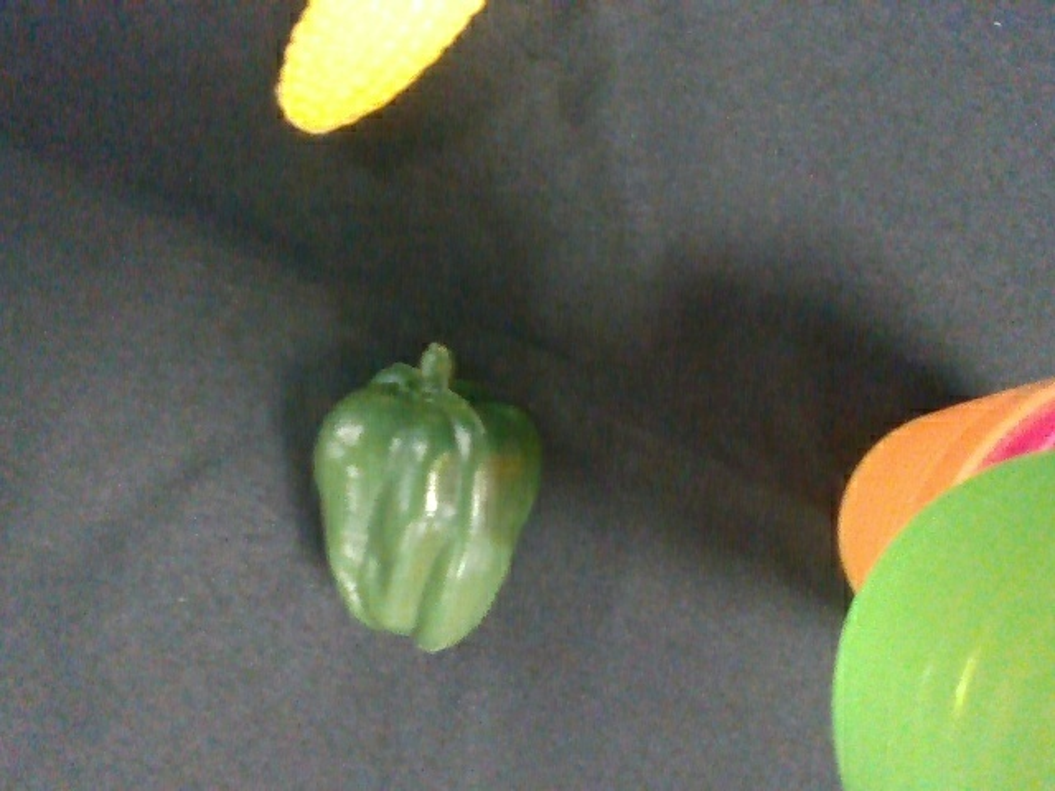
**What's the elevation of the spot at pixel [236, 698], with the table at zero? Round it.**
It's 0 centimeters up.

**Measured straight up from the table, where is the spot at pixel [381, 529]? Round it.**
Its height is 4 centimeters.

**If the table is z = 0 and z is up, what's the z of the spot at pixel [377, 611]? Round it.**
It's 3 centimeters up.

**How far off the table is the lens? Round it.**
It's 24 centimeters up.

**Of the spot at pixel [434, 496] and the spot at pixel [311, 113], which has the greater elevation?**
The spot at pixel [434, 496] is higher.

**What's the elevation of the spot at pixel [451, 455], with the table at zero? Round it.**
It's 4 centimeters up.

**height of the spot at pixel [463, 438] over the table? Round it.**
It's 4 centimeters up.

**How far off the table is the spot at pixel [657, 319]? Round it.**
It's 0 centimeters up.

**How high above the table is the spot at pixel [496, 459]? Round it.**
It's 4 centimeters up.

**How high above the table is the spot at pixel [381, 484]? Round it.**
Its height is 4 centimeters.

